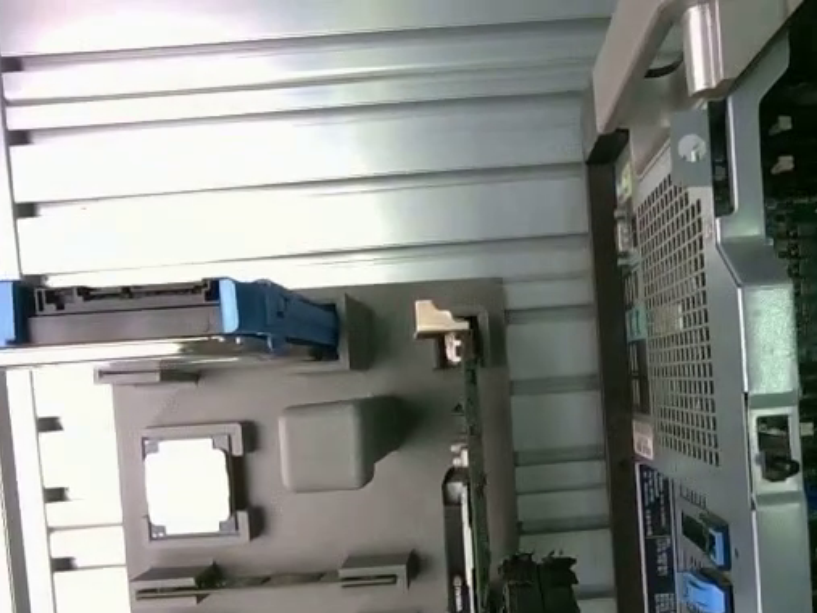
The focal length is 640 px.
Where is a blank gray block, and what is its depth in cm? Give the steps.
Position in the image: (332, 442)
Edges: (338, 402), (347, 488)
Size in pixels = sqrt((347 - 338)^2 + (488 - 402)^2) = 86 px
Physical size: about 2.9 cm
Depth = focal length * physical size / size in pixels = 640 * 2.9 / 86 = 21.6 cm
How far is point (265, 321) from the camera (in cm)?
20.6
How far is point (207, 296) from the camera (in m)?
0.201
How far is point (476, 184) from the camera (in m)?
0.354
